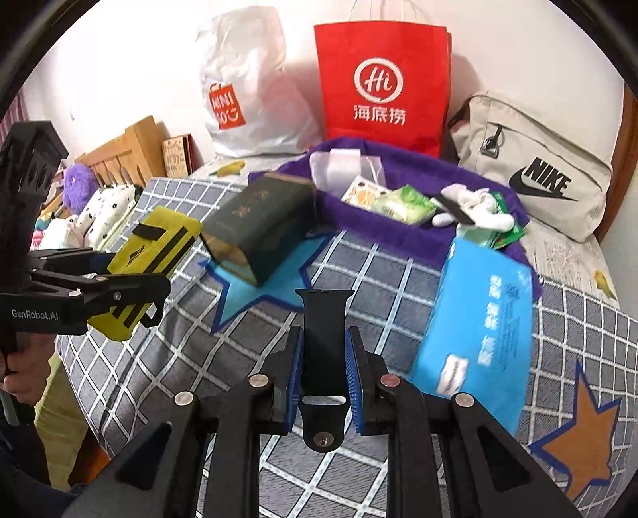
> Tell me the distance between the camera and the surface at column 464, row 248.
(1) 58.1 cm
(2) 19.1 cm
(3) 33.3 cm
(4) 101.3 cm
2
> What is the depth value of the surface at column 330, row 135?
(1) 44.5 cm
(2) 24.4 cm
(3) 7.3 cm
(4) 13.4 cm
1
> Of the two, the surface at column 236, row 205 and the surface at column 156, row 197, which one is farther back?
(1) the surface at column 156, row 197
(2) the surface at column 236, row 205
1
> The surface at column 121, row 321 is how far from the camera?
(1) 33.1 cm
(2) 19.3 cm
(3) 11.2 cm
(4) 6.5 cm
3
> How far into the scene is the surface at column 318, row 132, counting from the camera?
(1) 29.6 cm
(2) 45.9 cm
2
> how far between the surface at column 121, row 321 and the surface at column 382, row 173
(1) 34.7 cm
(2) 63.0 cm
1
